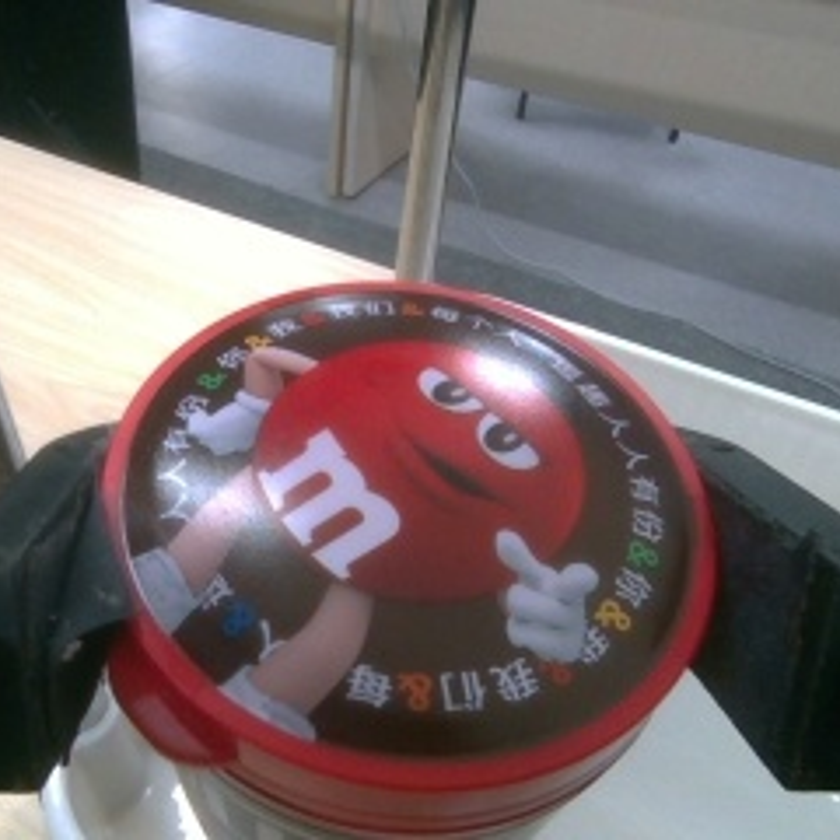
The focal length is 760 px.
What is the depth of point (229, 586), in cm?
7.4
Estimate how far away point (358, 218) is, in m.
1.711
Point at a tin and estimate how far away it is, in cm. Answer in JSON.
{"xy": [411, 526], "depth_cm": 7.7}
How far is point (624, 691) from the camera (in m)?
0.069
